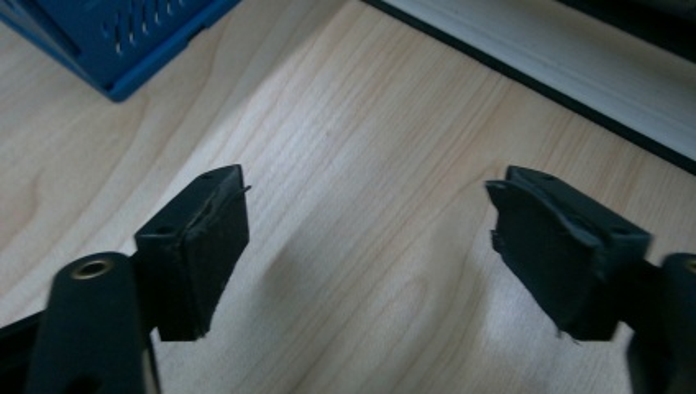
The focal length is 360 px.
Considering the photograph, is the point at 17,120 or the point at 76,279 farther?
the point at 17,120

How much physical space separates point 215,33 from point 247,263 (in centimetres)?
10.4

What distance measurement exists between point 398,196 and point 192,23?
0.375 feet

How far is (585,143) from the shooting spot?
0.424 ft

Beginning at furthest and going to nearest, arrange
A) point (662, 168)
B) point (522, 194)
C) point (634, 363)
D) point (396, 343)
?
point (662, 168) → point (396, 343) → point (522, 194) → point (634, 363)

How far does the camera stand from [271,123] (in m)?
0.135

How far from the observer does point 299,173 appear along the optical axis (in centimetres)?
12.7

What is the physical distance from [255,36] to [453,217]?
112 millimetres

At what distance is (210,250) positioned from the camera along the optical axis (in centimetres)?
7.8

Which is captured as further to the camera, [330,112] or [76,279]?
[330,112]

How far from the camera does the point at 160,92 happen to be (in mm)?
142

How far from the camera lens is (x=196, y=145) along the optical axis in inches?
5.20

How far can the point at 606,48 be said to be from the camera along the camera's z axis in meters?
0.121

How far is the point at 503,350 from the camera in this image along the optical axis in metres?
0.103

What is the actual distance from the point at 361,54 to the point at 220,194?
0.092 metres

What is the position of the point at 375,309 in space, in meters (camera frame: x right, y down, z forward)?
(0.008, 0.034, 0.109)

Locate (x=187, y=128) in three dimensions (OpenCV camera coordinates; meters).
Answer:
(-0.061, -0.026, 0.135)

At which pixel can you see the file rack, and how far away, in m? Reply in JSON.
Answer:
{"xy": [123, 40], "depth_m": 0.132}
